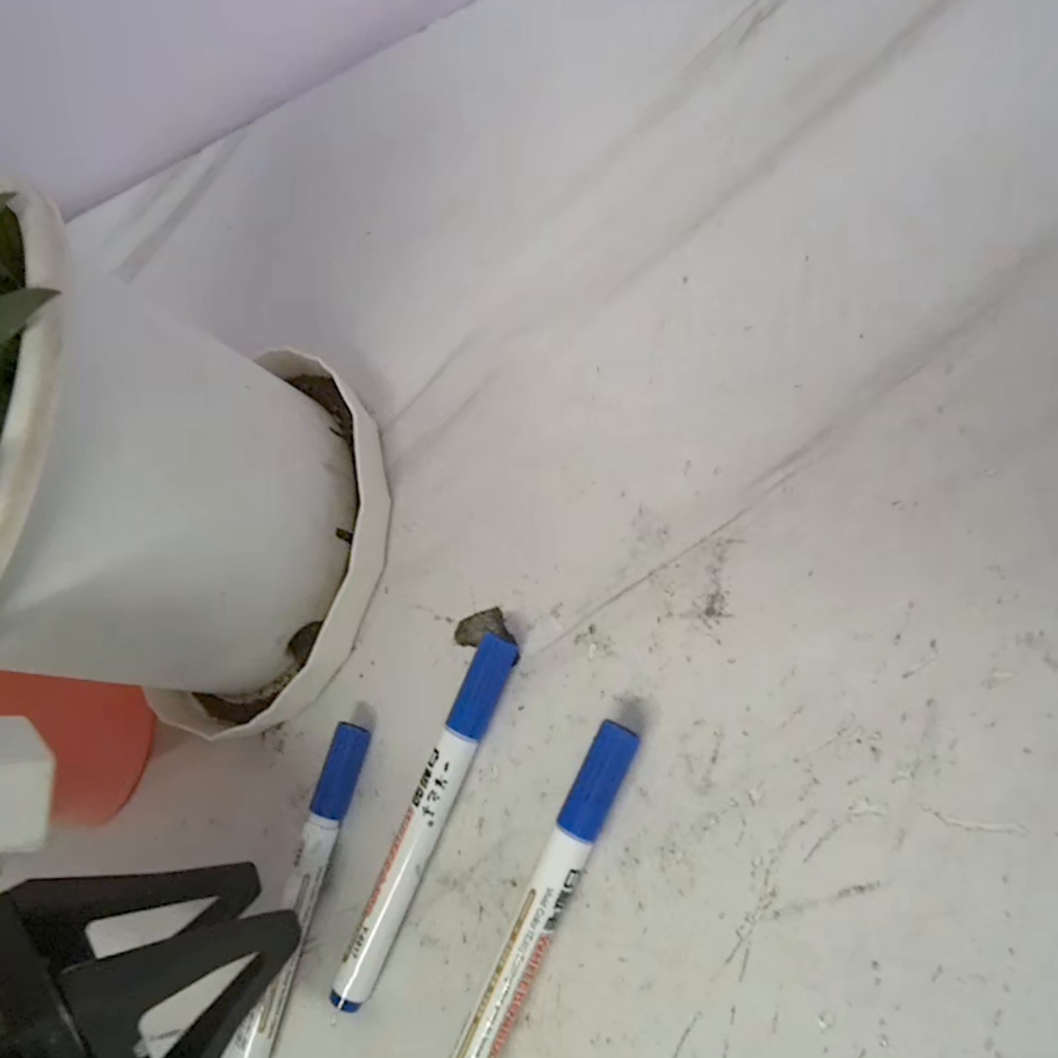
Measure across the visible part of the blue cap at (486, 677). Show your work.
True size ≈ 3.4 cm
Edge pixels: (461, 735), (503, 640)
Size in the image = √((503 - 461)² + (735 - 640)²) = 104 px
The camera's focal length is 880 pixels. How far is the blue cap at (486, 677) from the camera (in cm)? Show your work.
Depth = focal length × true size / size in the image = 880 × 3.4 / 104 = 28.8 cm
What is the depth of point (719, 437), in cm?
28.2
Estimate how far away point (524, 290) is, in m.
0.34
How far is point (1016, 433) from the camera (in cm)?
23.1
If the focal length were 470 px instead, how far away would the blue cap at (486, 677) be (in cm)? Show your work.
Depth = focal length × true size / size in the image = 470 × 3.4 / 104 = 15.4 cm
